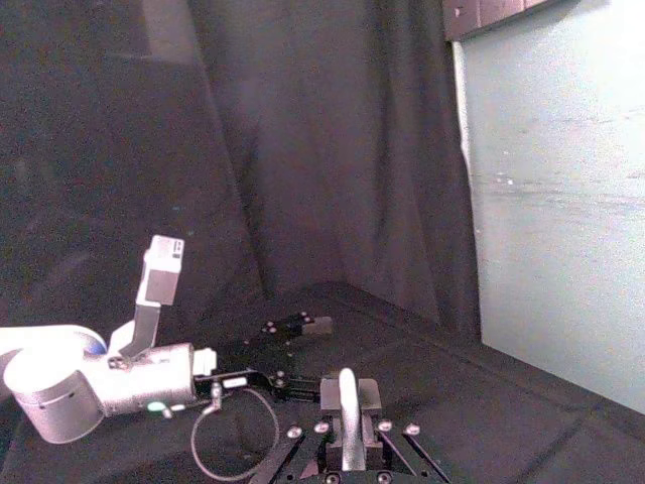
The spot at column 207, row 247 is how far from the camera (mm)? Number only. 752
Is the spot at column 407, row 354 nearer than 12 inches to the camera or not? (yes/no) No.
